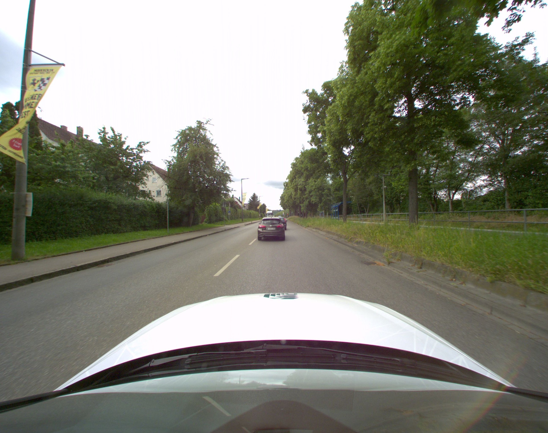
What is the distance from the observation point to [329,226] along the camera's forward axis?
1623 cm

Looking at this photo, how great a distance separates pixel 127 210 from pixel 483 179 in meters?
34.9

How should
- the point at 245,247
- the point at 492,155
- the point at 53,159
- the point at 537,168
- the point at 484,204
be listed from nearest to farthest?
the point at 245,247, the point at 53,159, the point at 537,168, the point at 492,155, the point at 484,204

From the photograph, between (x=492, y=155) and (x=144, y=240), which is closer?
(x=144, y=240)

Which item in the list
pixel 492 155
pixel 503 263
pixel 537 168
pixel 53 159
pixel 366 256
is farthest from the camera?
pixel 492 155

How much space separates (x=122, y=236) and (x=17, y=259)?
270 inches

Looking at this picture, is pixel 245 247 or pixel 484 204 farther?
pixel 484 204

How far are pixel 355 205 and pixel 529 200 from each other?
39.0 meters

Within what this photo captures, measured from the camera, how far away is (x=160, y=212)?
831 inches

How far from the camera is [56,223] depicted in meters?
11.6

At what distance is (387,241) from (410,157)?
12.2 ft

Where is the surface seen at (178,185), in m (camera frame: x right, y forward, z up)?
(-11.93, 24.73, 3.60)

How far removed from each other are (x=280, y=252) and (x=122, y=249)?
777 centimetres

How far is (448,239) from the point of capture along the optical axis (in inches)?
240

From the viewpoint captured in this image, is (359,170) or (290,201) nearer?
(359,170)

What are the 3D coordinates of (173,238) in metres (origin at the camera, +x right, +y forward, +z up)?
(-7.64, 15.05, -1.68)

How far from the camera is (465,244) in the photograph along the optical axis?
4.89 meters

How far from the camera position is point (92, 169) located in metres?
17.1

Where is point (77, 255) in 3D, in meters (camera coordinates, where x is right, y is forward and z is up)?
(-8.51, 8.70, -1.67)

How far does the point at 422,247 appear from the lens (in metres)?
5.86

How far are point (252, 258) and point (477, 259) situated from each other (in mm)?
6086

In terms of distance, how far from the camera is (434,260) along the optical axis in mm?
5205

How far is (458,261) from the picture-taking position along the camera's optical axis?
453 centimetres
